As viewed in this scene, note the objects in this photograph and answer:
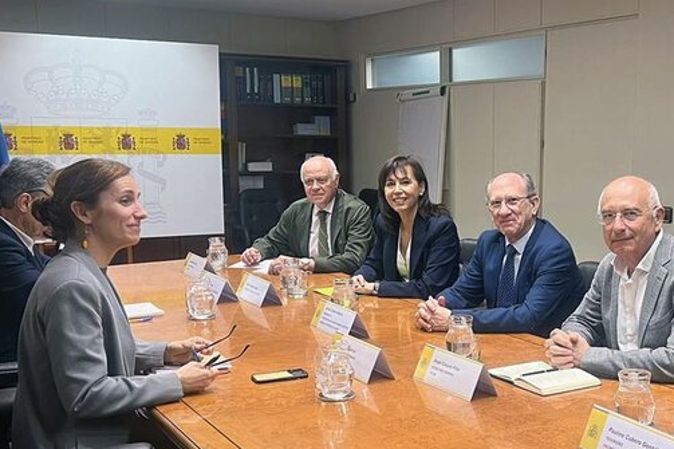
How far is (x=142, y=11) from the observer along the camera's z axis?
7003mm

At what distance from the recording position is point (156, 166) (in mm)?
6526

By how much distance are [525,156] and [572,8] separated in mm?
1098

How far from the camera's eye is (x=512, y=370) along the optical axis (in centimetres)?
201

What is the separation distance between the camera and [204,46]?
21.7 feet

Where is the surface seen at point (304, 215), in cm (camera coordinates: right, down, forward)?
(-17, -5, 429)

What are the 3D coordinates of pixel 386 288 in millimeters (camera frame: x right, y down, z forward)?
(204, 263, 3184)

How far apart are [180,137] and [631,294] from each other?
4943 millimetres

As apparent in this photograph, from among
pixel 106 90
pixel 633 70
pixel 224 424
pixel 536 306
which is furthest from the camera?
pixel 106 90

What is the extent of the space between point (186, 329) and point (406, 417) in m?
1.19

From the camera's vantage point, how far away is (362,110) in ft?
25.0

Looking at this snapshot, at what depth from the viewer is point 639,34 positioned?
189 inches

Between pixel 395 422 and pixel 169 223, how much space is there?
5.13 metres

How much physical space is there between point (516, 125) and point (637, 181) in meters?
3.65

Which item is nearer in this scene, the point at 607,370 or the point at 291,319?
the point at 607,370

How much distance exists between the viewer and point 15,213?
2936mm

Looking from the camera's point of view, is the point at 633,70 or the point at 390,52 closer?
the point at 633,70

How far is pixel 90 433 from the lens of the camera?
1922mm

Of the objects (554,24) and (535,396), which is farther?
(554,24)

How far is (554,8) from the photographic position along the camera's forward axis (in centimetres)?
540

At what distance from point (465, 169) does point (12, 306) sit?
4205 mm

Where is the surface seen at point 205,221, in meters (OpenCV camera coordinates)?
(-1.09, -0.02, 6.75)

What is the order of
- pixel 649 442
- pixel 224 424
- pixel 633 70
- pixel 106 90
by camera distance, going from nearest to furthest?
pixel 649 442, pixel 224 424, pixel 633 70, pixel 106 90
